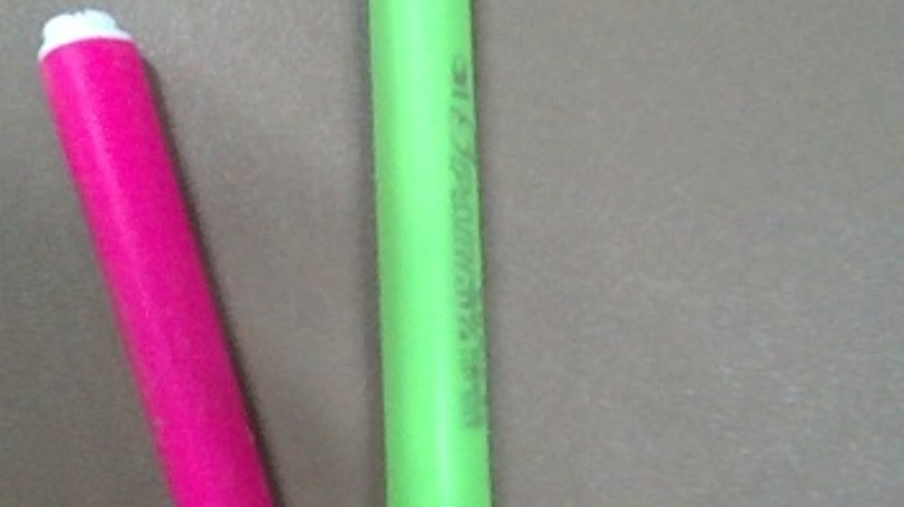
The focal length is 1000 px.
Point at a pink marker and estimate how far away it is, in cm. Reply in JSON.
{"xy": [119, 157], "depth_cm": 14.6}
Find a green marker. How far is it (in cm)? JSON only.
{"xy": [431, 285], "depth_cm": 14.1}
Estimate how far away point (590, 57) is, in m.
0.150
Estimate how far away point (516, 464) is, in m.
0.153
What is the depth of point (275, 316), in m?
0.155
